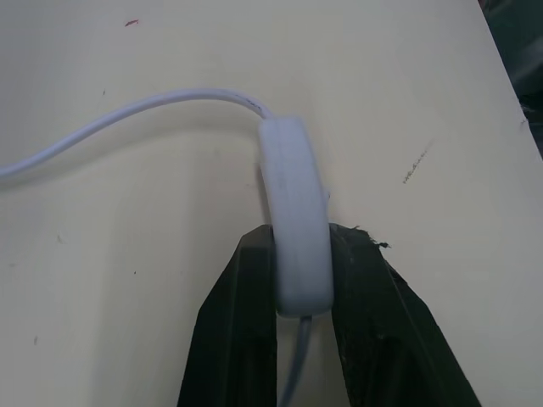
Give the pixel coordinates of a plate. No plate in view, so I can't say.
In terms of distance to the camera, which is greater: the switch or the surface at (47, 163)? Between the switch and the surface at (47, 163), the more distant from the lens is the surface at (47, 163).
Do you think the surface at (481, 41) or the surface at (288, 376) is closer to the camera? When the surface at (481, 41) and the surface at (288, 376) are compared by distance to the camera, the closer is the surface at (288, 376).
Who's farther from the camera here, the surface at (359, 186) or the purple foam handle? I don't see a purple foam handle.
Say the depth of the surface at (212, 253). The range from the camera to the surface at (212, 253) is 11 centimetres.
